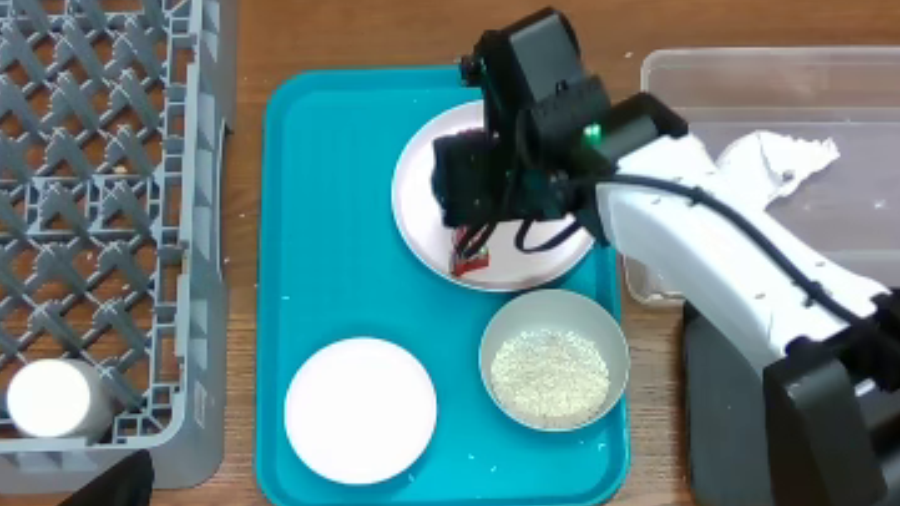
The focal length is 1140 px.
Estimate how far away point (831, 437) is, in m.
0.502
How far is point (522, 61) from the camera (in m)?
0.700
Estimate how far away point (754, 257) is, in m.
0.564
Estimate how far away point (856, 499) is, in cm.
51.3
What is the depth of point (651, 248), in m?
0.625
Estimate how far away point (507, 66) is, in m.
0.722
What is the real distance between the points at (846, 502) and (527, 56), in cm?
33.7
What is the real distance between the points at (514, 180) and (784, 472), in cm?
31.9
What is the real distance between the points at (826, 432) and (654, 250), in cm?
16.1
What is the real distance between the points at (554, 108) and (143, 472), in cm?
37.1
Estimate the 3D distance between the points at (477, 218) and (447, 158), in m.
0.051
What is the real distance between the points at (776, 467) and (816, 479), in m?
0.039
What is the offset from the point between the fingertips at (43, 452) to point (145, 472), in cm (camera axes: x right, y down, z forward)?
4.9, 0.6, -2.1
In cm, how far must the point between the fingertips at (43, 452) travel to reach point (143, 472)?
5.5
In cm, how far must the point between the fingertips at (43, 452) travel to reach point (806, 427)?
32.8
